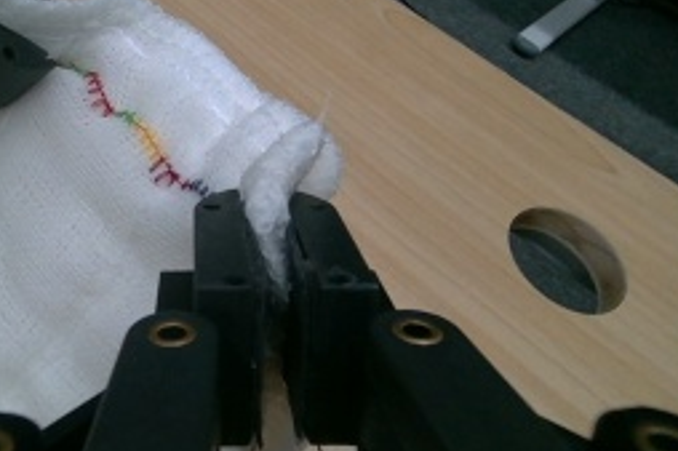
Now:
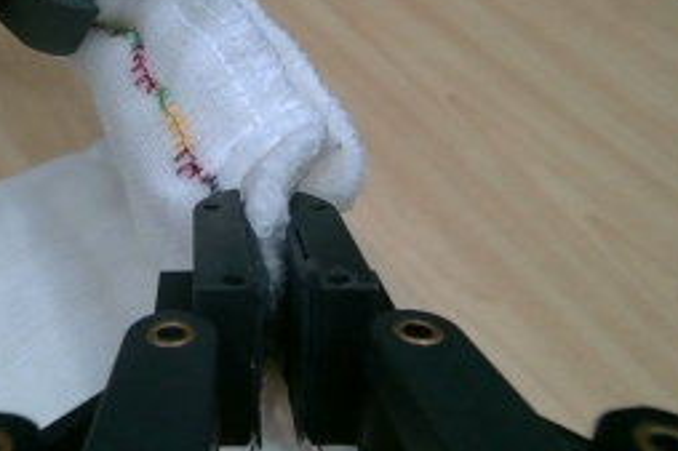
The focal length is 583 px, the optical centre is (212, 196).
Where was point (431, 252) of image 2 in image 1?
hidden
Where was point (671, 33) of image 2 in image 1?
[418, 78]
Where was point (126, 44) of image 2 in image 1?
moved
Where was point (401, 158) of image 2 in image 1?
hidden
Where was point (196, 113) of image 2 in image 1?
moved
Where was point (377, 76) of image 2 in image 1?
hidden
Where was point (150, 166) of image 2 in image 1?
moved
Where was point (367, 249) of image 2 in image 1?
hidden
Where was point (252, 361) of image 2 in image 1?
on the gripper
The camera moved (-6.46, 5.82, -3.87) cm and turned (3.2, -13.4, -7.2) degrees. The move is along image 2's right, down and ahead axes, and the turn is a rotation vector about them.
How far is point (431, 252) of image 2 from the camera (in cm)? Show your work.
Match in image 1: hidden, so can't triangulate
Depth by eye ≈ 21.0 cm
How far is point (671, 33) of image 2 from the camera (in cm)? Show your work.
Match in image 1: (418, 78)
Lens distortion: small
Corrected for the turn = (418, 78) rotated by (-3.2, 13.4, 7.2) degrees = (599, 138)
Parallax in y = 138 - 33 = 105 px
Pixels from centre = 138 - 196 = -58 px
Depth = (focal length × move down - pixels from centre × move ahead) / parallax = (583 × 5.82 - (-58) × (-3.87)) / 105 = (3393.06 - 224.46) / 105 = 3168.6 / 105 = 30.2 cm
